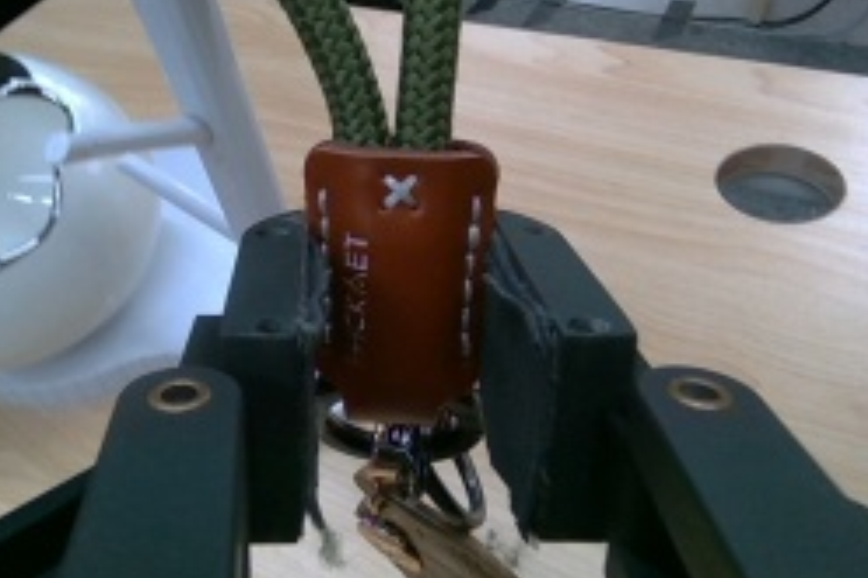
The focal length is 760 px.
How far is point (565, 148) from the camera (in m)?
0.368
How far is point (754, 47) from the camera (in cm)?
132.6
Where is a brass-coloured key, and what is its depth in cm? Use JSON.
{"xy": [446, 562], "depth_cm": 11.2}
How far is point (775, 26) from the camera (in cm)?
135.1
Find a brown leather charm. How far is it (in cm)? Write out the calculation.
Pixel: (400, 204)
Opposite edges: (400, 152), (400, 422)
Size in the image = 422 - 152 = 270 px
Physical size ~ 3.2 cm
Depth = focal length * physical size / size in the image = 760 * 3.2 / 270 = 9.0 cm
